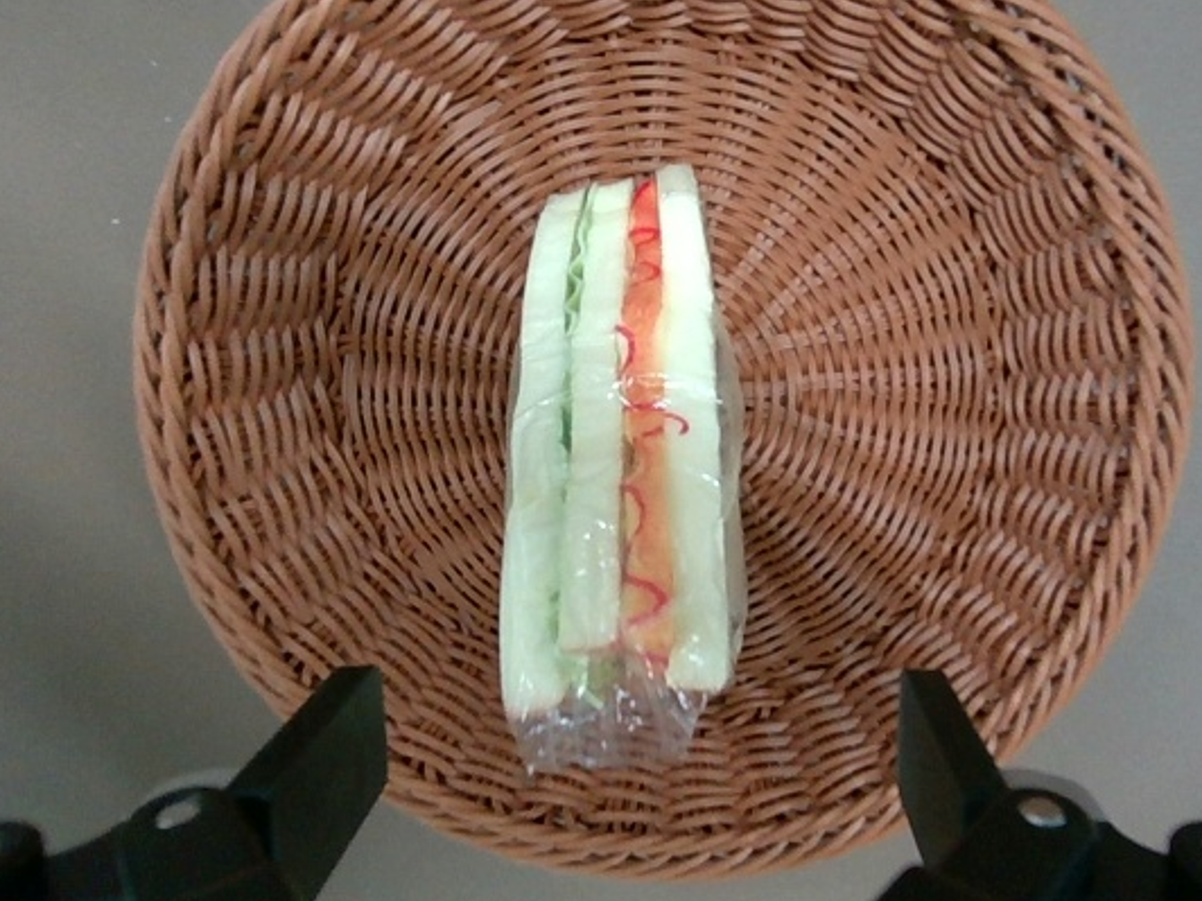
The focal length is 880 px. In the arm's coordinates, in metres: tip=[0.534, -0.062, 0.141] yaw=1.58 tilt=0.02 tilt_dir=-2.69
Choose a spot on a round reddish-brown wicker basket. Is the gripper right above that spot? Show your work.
Round reddish-brown wicker basket: at (950, 278)
Going straight down, the gripper lands at: (654, 645)
Error right in the picture ≈ 0.087 m
Error up in the picture ≈ 0.073 m
Picture right, in the arm's axes = (cos(yaw), sin(yaw)) = (cos(1.58), sin(1.58)) = (-0.009, 1.000)
Picture up, in the arm's axes = (-sin(yaw), cos(yaw)) = (-1.000, -0.009)
Move = error right · picture right + error up · picture up = 0.087 · (-0.009, 1.000) + 0.073 · (-1.000, -0.009) = (-0.074, 0.086) m
Goal = tip + move = (0.534, -0.062) + (-0.074, 0.086) = (0.460, 0.024) m
Distance to move = √((-0.074)² + 0.086²) = 0.113 m
Lined up (within 0.02 m)? 0.113 ≥ 0.02, so no
